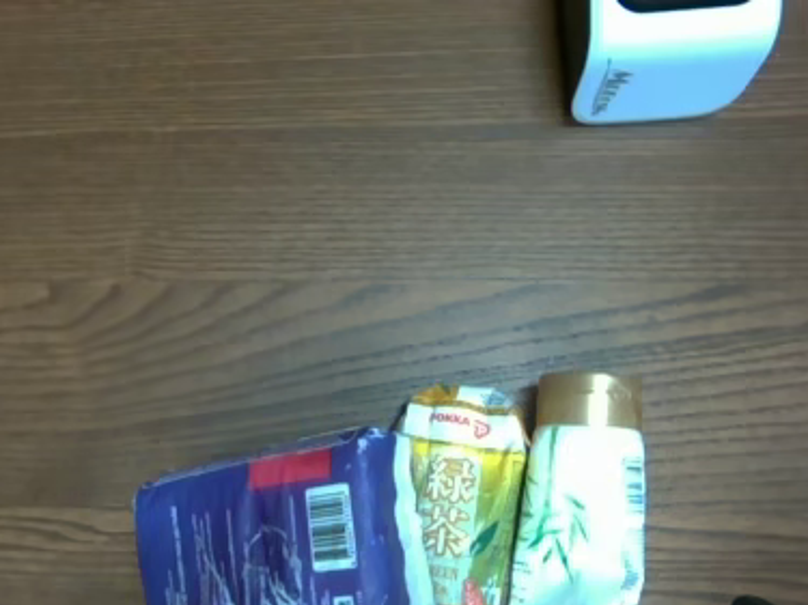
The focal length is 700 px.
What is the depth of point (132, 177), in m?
0.395
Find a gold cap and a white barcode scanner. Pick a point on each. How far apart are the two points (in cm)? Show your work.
Gold cap: at (582, 397), depth ≈ 31.9 cm
White barcode scanner: at (664, 54), depth ≈ 33.2 cm
Gap in the image plane ≈ 17.0 cm
Depth gap = 33.2 - 31.9 = 1.3 cm
Total distance = √(gap in the image plane² + depth gap²) = √(17.0² + 1.3²) = 17.0 cm
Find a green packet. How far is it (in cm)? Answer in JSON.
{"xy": [464, 420], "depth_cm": 32.9}
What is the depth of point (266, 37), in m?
0.404
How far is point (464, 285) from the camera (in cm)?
37.5
